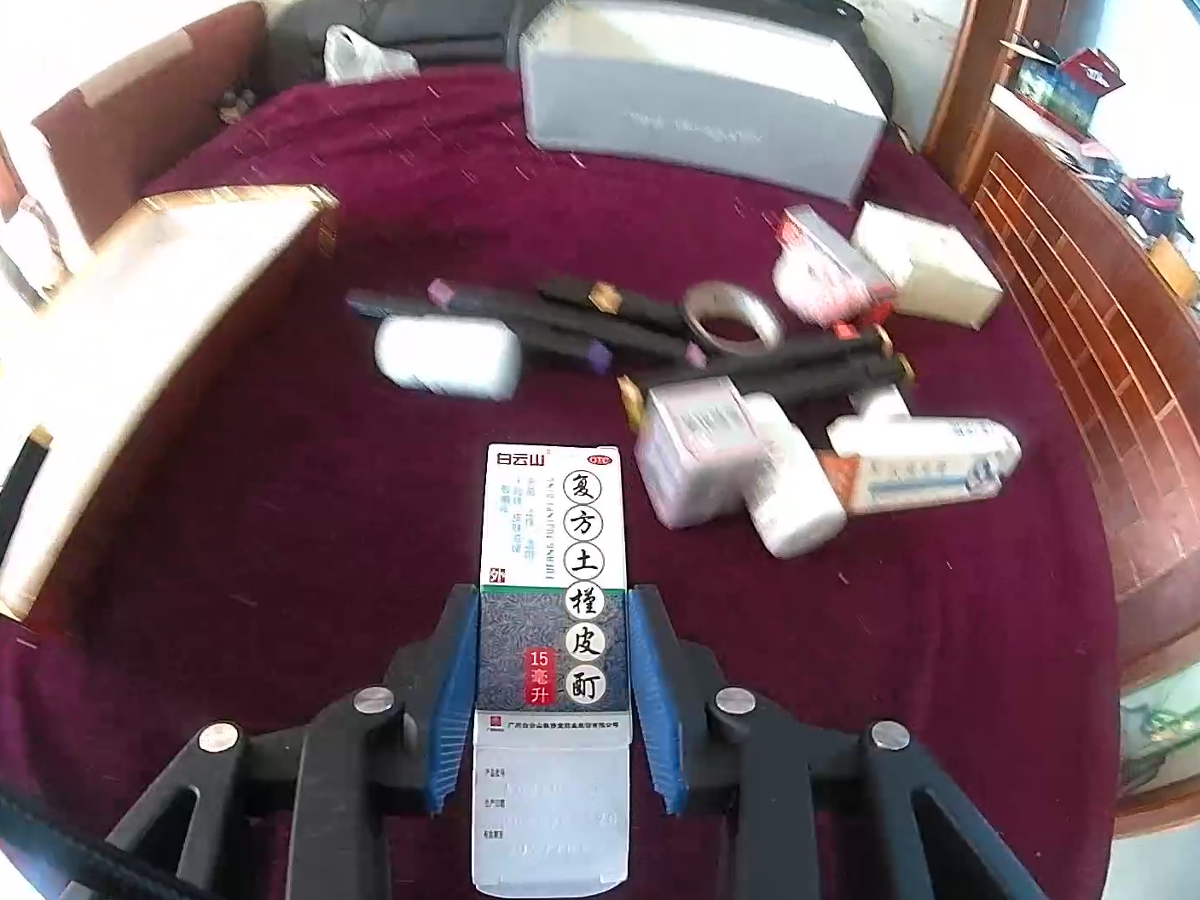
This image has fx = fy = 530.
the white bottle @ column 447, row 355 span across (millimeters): 37
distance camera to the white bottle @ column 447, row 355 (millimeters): 229
